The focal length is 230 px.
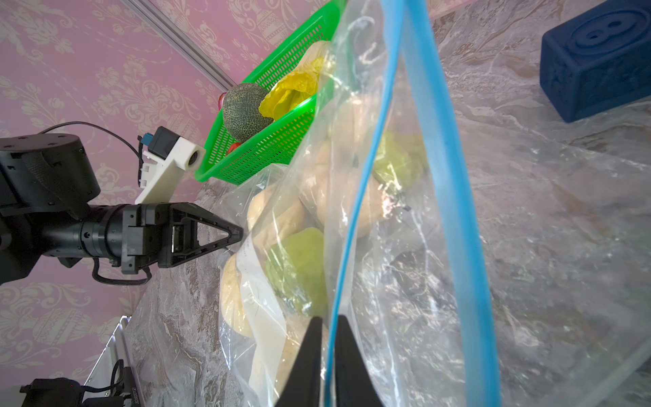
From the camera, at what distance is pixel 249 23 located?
0.56 meters

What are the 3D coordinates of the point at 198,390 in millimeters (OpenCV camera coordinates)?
(-186, 259, 332)

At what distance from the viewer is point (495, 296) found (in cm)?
17.8

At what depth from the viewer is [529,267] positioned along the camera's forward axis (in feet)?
0.57

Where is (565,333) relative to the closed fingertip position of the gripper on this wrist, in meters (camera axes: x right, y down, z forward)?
(0.155, 0.031, 0.054)

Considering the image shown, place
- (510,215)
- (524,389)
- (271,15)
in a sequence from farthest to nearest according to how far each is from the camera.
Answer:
(271,15)
(510,215)
(524,389)

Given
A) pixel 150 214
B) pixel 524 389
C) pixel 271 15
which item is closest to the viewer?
pixel 524 389

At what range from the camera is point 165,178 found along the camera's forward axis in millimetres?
262

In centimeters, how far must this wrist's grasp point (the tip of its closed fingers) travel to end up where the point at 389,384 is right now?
12.3

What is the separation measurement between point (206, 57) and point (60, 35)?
31.3 cm

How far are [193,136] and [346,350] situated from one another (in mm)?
838

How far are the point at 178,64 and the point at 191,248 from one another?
0.68m

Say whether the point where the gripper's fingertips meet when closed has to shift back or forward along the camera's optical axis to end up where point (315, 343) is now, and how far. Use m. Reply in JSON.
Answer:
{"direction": "back", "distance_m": 0.019}

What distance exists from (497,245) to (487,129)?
0.384 ft

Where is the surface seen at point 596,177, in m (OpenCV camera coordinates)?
(0.204, -0.015, 0.172)

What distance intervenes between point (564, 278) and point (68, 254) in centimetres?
45.6

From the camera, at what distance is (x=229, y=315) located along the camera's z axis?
0.758 ft

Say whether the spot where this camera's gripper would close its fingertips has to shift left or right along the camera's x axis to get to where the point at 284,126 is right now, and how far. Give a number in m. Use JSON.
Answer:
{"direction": "left", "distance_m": 0.059}

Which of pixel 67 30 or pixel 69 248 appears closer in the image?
pixel 69 248

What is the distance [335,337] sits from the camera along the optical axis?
88 mm

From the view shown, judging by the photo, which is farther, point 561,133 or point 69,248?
point 69,248

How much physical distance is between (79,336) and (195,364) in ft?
1.59

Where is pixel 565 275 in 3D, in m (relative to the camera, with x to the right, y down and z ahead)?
(0.168, 0.050, 0.160)

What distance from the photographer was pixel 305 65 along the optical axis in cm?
38.5

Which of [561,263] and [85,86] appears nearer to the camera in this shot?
[561,263]

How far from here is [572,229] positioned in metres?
0.17

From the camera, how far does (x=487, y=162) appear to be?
22.4cm
